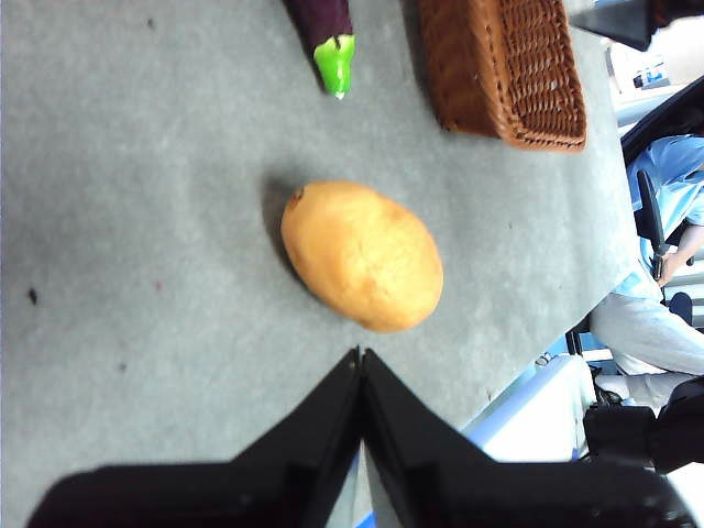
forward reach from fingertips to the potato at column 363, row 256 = 0.09m
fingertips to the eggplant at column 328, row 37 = 0.20m
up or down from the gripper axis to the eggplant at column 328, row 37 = up
